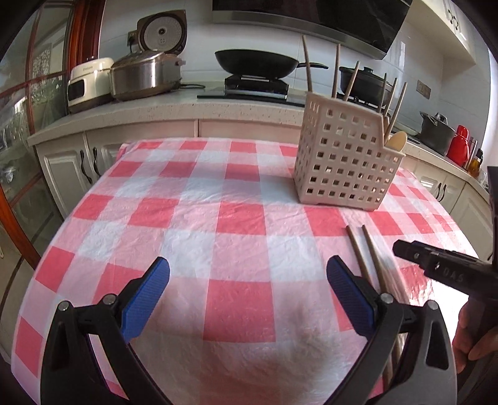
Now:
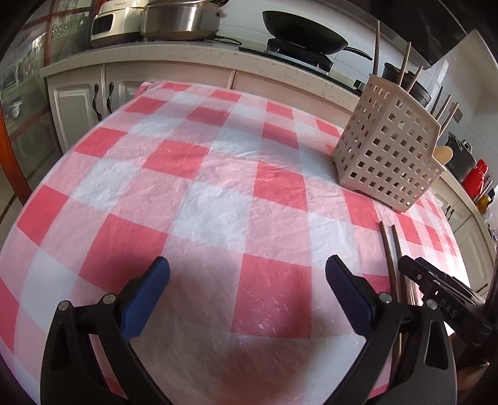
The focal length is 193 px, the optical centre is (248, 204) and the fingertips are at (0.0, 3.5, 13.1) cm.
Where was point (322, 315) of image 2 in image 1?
[286, 321]
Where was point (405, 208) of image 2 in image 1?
[376, 204]
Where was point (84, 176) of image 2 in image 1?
[85, 236]
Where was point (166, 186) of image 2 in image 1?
[147, 237]
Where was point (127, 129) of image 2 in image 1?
[112, 193]
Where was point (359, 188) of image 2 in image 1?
[321, 201]
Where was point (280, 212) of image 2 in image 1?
[240, 241]
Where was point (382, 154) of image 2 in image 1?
[331, 163]
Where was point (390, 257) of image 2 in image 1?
[361, 257]
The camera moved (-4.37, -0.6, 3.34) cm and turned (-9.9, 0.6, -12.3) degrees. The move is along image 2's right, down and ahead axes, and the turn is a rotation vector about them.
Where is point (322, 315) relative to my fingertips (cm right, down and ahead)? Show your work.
Same point in image 1: (286, 321)
Lens distortion: too large to triangulate
Estimated depth ≈ 11.7 cm
Right of the camera ≈ 5.5 cm
Down from the camera ≈ 8.1 cm
From the fingertips = (right, down, depth) − fingertips = (5.5, 8.1, 11.7) − (0.0, 3.5, 13.1) = (5.5, 4.6, -1.4) cm
Between the fingers? no
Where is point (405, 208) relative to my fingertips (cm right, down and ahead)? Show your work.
Same point in image 1: (376, 204)
Lens distortion: too large to triangulate
Estimated depth ≈ 22.4 cm
Right of the camera ≈ 24.4 cm
Down from the camera ≈ 0.5 cm
From the fingertips = (right, down, depth) − fingertips = (24.4, 0.5, 22.4) − (0.0, 3.5, 13.1) = (24.4, -3.0, 9.3) cm
Between the fingers? no
